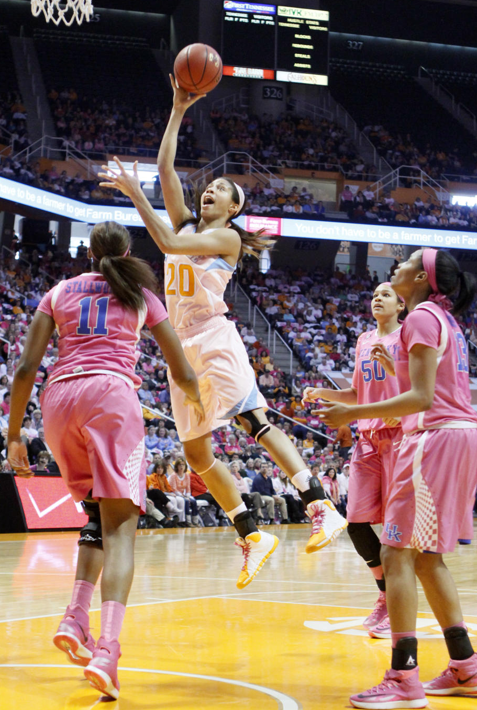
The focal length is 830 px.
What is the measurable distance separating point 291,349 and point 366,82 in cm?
1556

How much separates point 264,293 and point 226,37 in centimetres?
907

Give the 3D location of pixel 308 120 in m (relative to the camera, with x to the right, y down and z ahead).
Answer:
(2.48, -8.34, 29.40)

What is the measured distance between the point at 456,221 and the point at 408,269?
75.1 ft

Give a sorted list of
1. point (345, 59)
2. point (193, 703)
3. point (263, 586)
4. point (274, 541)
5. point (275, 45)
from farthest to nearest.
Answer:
1. point (345, 59)
2. point (275, 45)
3. point (263, 586)
4. point (274, 541)
5. point (193, 703)

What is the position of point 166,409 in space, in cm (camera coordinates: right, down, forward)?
(-141, 106, 1608)

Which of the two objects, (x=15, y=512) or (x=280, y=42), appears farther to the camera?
(x=280, y=42)

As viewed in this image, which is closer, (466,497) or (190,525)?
(466,497)

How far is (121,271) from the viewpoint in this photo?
11.3 ft

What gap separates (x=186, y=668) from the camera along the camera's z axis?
346 cm

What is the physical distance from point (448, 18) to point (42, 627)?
34902 mm

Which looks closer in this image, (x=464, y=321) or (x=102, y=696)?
(x=102, y=696)

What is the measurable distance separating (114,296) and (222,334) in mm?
1192

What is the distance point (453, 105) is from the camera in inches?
1319

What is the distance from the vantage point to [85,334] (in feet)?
11.1

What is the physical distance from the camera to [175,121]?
4273 mm

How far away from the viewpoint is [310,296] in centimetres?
2560

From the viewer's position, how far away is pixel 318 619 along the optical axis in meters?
4.84

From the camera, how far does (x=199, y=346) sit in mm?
4482

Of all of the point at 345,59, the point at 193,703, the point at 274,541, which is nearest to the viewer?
the point at 193,703

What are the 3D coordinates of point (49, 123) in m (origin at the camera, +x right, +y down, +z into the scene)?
(-5.90, -7.24, 25.85)

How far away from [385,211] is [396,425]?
21.2 meters

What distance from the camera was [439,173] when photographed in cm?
2903
